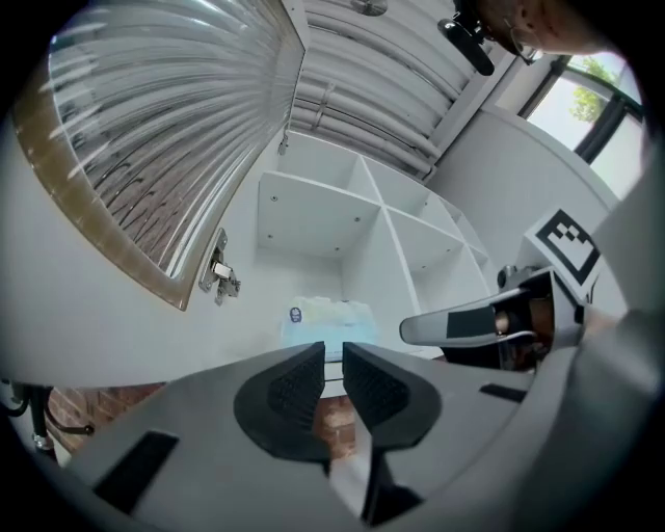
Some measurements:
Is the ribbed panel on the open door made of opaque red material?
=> No, it is clear and see-through.
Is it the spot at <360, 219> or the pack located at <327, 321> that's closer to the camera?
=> the pack located at <327, 321>
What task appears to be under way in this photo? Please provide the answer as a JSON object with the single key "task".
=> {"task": "Reaching with a gripper into an open white cabinet, apparently to place or retrieve a soft, pale blue and white package"}
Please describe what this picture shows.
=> A wide-angle view shows a gripper's dark fingers in front of a white cabinet with open compartments, a pale blue and white package, and an open door with a clear ribbed panel, while another gripper-like device bearing a black-and-white marker is at the right and part of a person's face is visible at the top.
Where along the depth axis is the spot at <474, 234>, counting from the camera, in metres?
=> 0.67 m
